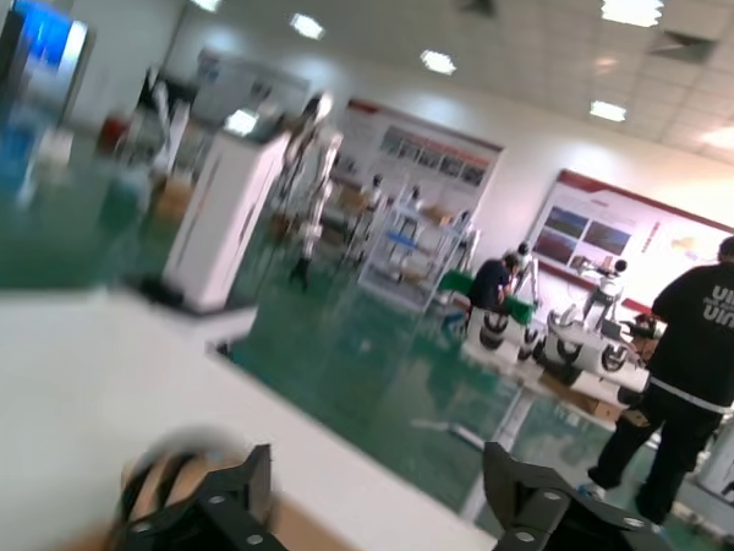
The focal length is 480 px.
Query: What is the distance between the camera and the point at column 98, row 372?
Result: 25 inches
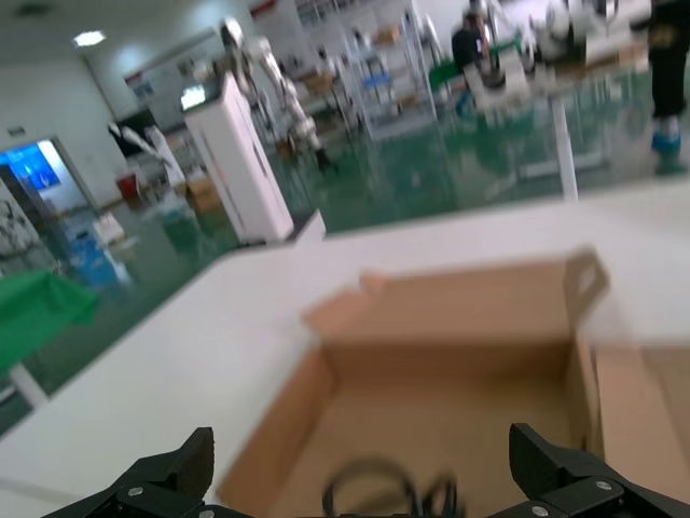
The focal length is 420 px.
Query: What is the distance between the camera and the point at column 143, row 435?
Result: 19 inches
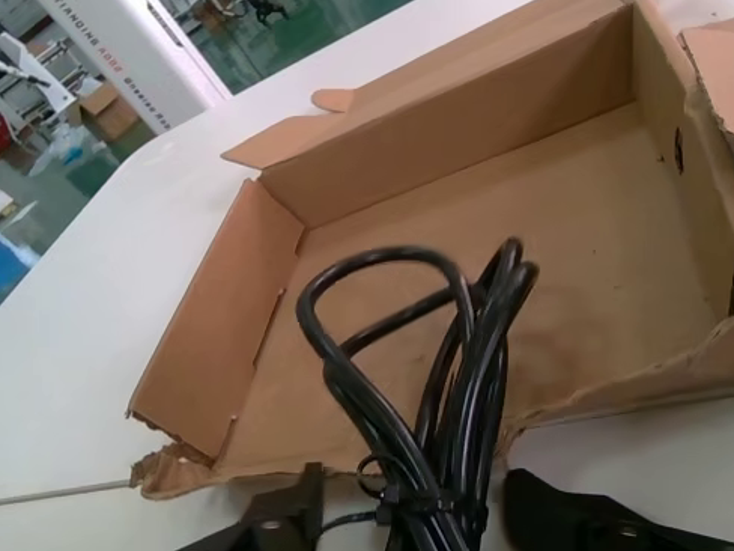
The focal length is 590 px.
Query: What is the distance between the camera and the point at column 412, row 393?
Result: 10 inches
